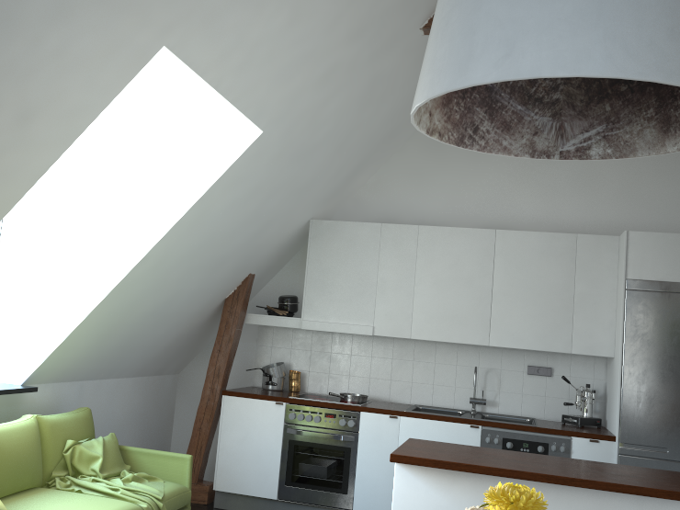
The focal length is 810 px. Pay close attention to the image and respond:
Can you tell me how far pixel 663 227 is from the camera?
6.64 meters

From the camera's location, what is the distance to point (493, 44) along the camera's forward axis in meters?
1.61

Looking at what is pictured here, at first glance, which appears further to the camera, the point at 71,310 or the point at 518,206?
the point at 518,206

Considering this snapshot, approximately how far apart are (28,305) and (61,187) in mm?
767

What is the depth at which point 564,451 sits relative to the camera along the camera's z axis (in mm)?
5871

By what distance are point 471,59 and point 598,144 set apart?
0.66 m

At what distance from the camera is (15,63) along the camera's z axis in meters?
2.80

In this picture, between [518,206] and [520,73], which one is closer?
[520,73]

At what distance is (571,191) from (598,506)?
3.61m

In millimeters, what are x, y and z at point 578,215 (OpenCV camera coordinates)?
(1940, -326, 6779)

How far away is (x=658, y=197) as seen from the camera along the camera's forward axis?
21.9 ft

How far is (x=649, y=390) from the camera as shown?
19.0 ft

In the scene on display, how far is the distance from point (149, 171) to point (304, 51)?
4.09 feet

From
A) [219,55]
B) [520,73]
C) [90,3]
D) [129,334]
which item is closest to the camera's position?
[520,73]

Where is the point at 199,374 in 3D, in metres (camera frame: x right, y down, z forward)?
(-1.26, 1.07, 7.29)

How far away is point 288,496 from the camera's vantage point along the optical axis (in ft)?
20.5

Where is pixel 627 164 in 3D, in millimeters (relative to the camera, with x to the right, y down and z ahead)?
(2323, -741, 6749)

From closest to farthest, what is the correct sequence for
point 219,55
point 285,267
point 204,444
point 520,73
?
point 520,73 → point 219,55 → point 204,444 → point 285,267

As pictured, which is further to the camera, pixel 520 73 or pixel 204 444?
pixel 204 444

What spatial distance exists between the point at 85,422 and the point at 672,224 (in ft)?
15.4

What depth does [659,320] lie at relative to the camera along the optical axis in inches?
230

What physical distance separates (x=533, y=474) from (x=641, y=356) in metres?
2.49

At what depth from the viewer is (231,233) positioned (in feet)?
18.6
